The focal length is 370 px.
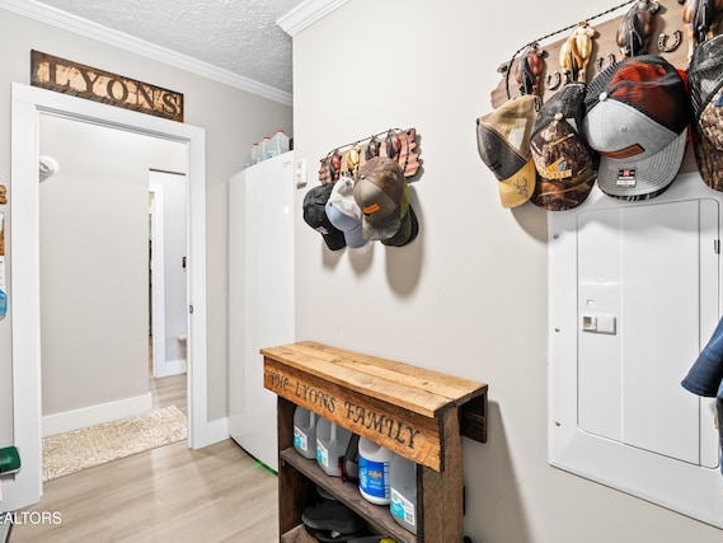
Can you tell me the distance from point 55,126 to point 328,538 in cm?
323

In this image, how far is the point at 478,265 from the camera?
123cm

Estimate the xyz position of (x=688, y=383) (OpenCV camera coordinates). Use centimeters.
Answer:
(66, 22, 77)

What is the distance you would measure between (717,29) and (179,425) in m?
3.38

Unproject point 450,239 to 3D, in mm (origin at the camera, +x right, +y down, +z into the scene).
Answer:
(306, -110, 1302)

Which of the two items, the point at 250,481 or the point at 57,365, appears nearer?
the point at 250,481

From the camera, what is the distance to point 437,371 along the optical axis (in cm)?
134

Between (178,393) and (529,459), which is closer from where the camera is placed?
(529,459)

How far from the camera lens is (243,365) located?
2390mm

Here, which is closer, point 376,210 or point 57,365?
point 376,210

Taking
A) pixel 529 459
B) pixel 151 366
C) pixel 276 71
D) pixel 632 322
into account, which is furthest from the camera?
pixel 151 366

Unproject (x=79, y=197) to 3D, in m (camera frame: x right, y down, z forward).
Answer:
(-2.16, -0.56, 2.82)

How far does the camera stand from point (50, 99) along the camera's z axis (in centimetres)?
191

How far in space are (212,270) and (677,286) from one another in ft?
7.96

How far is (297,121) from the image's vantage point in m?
1.94

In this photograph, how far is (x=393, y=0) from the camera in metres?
1.48

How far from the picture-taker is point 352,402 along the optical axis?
1.24 metres

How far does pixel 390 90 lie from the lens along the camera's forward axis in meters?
1.49

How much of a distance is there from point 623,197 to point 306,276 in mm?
1330

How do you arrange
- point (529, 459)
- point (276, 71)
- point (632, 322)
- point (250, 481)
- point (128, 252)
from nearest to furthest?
point (632, 322), point (529, 459), point (250, 481), point (276, 71), point (128, 252)

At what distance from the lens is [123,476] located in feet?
7.02

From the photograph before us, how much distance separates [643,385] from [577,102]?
699 millimetres

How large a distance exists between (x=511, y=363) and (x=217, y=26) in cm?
219
